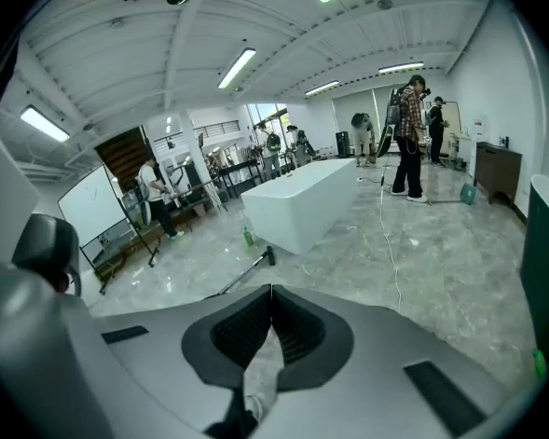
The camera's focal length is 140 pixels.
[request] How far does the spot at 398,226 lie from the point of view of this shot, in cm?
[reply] around 118.6 cm
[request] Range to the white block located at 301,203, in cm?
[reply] around 108.6 cm
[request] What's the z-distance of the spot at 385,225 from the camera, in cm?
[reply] around 126.6 cm
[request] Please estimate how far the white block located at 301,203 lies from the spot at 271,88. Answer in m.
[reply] around 4.454 m
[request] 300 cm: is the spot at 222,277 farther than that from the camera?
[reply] no
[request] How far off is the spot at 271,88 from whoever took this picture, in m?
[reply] around 3.321 m
